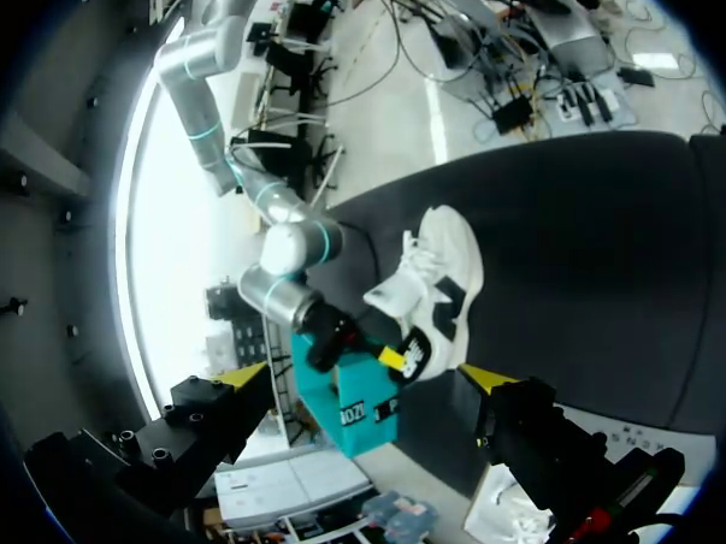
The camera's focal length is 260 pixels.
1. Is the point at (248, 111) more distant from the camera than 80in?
yes
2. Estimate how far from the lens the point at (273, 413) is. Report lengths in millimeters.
Close to 2948mm.
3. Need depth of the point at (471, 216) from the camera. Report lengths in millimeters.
Roughly 380mm.
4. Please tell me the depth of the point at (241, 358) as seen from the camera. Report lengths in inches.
Roughly 102.6in from the viewpoint.
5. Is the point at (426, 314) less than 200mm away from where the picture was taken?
no
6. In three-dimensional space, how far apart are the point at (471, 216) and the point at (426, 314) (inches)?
Straight line: 6.9in.
